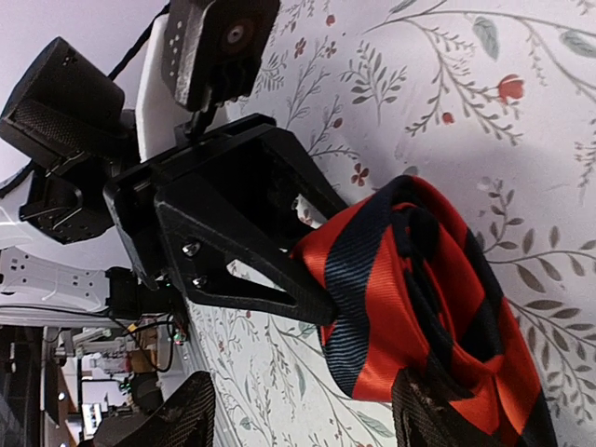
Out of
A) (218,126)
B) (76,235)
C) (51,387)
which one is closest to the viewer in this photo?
(218,126)

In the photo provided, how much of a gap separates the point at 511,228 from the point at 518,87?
5.2 cm

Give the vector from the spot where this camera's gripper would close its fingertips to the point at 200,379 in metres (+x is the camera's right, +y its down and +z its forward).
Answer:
(-0.031, -0.005, -0.009)

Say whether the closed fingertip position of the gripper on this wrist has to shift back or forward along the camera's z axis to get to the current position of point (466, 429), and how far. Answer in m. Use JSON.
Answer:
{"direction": "back", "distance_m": 0.039}

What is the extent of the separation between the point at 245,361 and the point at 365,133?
23.1cm

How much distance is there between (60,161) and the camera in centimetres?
16.0

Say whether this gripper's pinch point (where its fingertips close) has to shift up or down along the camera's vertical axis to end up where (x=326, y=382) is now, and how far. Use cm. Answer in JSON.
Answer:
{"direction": "down", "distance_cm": 4.5}

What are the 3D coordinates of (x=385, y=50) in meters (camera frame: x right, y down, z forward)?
(0.045, -0.090, 0.147)

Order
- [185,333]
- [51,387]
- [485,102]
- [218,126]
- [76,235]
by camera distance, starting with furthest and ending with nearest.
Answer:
[51,387] → [185,333] → [76,235] → [218,126] → [485,102]

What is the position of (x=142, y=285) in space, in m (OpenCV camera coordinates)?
(-0.278, 0.114, 0.511)

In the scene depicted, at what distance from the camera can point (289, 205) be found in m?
0.17

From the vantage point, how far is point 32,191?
184mm

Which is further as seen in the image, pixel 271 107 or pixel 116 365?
pixel 116 365

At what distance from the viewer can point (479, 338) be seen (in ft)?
0.29

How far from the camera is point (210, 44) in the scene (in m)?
0.09

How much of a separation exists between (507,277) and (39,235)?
30.6cm

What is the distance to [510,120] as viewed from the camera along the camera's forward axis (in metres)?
0.09

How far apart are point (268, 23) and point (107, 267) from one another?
2.541 feet

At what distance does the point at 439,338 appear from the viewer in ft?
0.26

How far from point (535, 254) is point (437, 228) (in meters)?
0.04

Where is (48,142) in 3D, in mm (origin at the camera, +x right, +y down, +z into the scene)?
(-141, -44, 137)

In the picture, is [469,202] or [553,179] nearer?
[553,179]

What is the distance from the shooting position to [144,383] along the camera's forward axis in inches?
63.61

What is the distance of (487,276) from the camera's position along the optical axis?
0.319ft

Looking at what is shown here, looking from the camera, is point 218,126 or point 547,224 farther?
point 218,126

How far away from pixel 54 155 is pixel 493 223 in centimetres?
23.1

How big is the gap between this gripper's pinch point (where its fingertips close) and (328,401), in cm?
10.0
